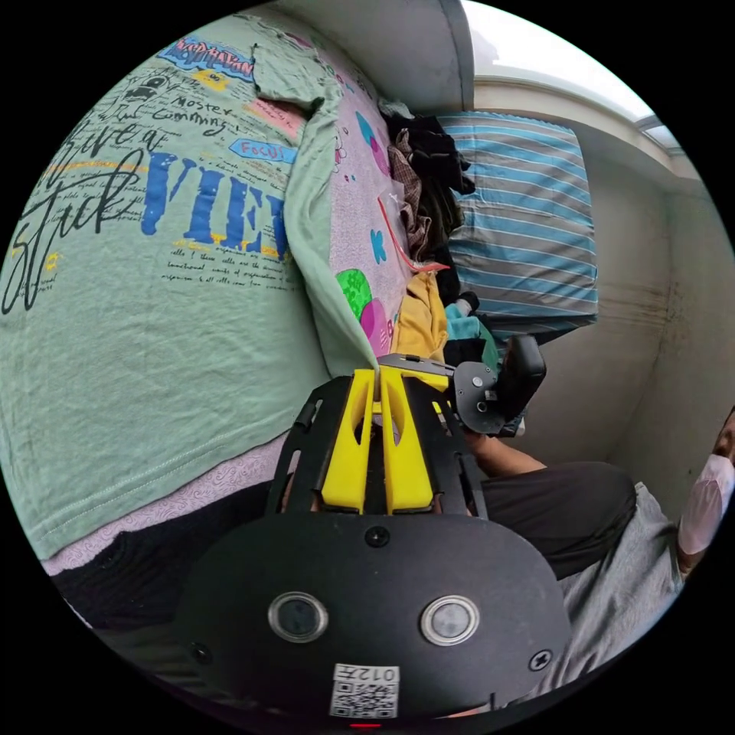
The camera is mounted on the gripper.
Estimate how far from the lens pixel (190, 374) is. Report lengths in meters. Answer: 0.127 meters
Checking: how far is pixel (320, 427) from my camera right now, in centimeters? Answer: 8.5 centimeters
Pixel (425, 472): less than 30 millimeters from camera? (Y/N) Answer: N
